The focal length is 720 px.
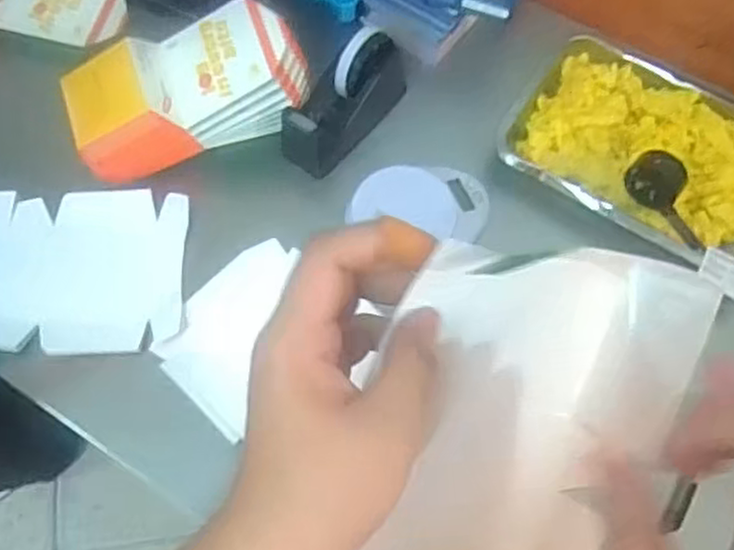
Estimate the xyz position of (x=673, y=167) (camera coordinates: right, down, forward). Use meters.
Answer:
(0.303, -0.107, 0.711)

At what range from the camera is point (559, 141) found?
2.523 feet

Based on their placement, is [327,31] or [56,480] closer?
[327,31]

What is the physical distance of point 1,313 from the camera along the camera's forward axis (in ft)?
2.362

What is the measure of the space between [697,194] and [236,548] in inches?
25.61

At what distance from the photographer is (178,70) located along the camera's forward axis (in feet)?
2.433

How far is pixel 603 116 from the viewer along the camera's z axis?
0.785 m

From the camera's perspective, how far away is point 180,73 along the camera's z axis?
742 mm

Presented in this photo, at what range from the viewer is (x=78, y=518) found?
4.838 ft

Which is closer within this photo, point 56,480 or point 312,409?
point 312,409

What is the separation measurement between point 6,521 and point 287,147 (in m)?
1.130

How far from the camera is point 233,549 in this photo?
0.277 meters

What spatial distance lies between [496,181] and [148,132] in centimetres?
36.4

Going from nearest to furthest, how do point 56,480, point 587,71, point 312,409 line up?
point 312,409 < point 587,71 < point 56,480

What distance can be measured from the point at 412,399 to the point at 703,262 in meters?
0.528

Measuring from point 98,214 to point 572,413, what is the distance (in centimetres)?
55.4

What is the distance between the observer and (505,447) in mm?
401

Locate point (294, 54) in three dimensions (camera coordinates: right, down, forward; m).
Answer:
(-0.076, -0.231, 0.742)

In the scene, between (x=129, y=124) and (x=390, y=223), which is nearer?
(x=390, y=223)

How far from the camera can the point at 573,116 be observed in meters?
0.789

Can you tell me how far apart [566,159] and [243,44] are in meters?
0.362

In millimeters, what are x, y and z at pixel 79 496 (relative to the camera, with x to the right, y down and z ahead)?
(-592, 455, 1480)

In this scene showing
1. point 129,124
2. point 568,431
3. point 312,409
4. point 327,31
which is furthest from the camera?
point 327,31
